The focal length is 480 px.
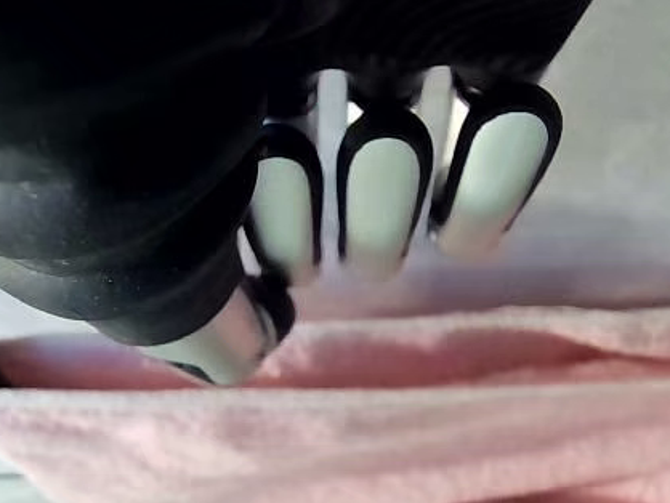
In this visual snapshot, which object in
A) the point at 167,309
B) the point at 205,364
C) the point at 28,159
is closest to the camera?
the point at 28,159

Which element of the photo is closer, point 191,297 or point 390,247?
point 191,297

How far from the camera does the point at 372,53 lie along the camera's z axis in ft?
0.248

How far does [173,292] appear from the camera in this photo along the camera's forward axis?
6.2cm

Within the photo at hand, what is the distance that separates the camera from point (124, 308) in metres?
0.062

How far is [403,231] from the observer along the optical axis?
0.099m

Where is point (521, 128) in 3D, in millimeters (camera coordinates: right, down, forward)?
(32, -21, 83)

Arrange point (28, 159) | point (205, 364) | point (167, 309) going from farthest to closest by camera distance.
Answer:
point (205, 364) > point (167, 309) > point (28, 159)

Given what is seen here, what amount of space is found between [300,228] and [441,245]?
32mm

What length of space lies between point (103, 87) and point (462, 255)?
8.3cm

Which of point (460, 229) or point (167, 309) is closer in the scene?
point (167, 309)

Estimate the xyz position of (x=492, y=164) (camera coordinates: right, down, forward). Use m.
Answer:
(0.029, -0.016, 0.088)

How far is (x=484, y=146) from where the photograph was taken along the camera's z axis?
8.5cm

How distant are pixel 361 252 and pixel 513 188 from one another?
33 millimetres

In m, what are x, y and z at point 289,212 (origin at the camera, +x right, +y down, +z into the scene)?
(-0.009, -0.008, 0.093)

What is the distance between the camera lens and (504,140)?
84mm

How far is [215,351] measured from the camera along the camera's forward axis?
91mm

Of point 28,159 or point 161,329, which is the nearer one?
point 28,159

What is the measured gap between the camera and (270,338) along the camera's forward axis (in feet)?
0.342

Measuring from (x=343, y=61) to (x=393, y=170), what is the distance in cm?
2.1

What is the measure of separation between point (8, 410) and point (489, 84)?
7.56 inches

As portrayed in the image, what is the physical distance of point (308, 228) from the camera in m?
0.098
